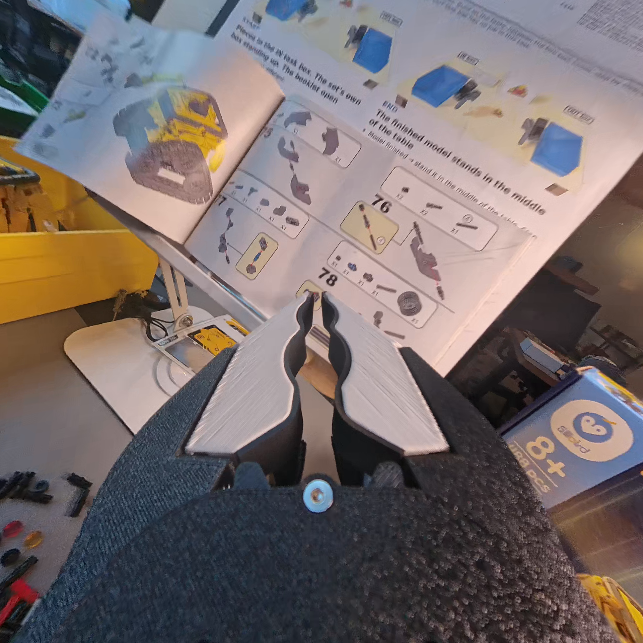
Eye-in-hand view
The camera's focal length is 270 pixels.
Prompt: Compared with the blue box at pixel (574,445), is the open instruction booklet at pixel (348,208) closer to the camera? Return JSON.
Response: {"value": true}

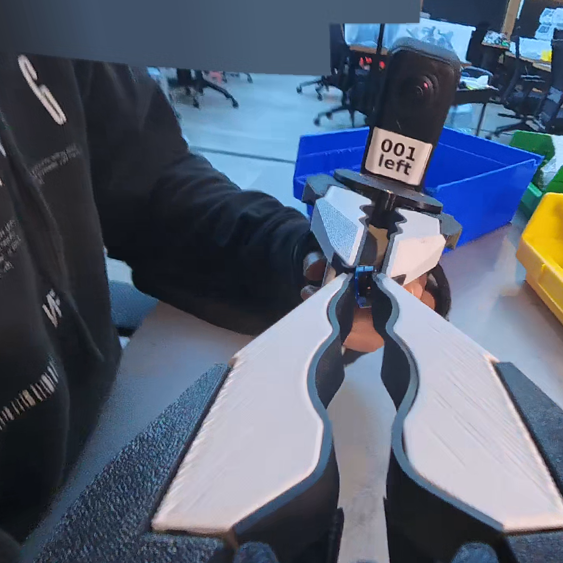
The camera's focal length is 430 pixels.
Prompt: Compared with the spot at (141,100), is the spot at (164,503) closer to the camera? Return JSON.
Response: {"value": true}

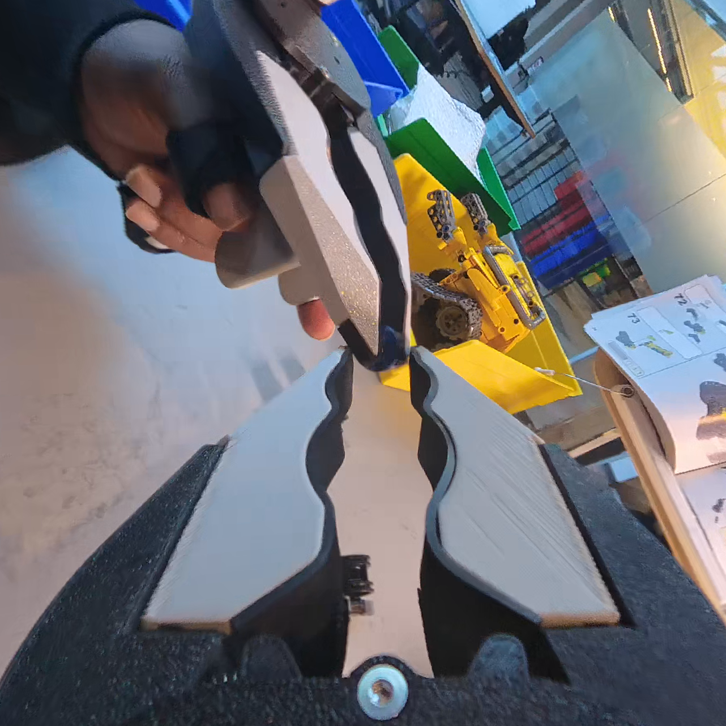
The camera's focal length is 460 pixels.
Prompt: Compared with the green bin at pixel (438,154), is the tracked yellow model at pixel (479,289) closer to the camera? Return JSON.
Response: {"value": true}

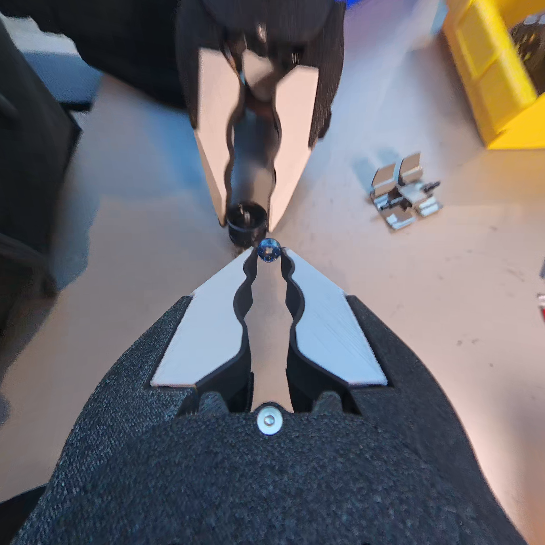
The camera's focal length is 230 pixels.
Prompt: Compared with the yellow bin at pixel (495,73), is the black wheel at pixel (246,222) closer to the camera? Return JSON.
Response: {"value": true}

